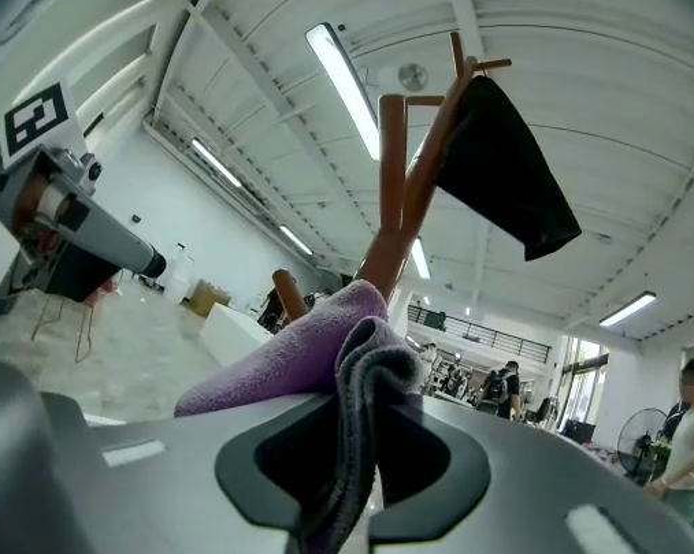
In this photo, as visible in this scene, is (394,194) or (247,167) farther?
(247,167)

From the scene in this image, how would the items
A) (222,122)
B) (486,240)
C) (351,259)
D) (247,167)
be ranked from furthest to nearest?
(351,259), (247,167), (222,122), (486,240)

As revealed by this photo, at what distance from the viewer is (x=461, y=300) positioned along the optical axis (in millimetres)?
3607

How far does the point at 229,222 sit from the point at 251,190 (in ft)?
3.087

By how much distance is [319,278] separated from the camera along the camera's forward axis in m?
5.263

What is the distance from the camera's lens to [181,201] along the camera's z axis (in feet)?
11.471

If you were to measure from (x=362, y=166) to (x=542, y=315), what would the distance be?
393.2cm

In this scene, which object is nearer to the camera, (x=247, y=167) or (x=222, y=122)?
(x=222, y=122)

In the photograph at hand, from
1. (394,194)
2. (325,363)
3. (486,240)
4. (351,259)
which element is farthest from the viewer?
(351,259)

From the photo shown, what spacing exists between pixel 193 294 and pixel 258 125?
3664mm

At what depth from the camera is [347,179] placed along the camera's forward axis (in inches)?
104.51

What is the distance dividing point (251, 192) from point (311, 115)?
8.428 ft

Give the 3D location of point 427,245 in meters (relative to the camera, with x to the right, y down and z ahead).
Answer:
(1.251, -0.501, 3.068)

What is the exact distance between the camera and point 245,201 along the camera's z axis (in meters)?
4.152

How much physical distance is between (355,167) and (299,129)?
790 mm

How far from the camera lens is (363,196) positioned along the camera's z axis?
110.42 inches

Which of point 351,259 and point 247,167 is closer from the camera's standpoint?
point 247,167

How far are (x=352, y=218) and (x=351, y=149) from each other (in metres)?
1.183

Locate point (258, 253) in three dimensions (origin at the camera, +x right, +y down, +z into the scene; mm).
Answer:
(-2213, -590, 4965)

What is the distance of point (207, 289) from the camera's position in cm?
405.2

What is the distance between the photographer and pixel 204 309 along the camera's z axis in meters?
3.916

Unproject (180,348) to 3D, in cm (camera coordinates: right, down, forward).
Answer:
(-199.2, 81.2, 201.8)

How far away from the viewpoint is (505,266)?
8.101 feet
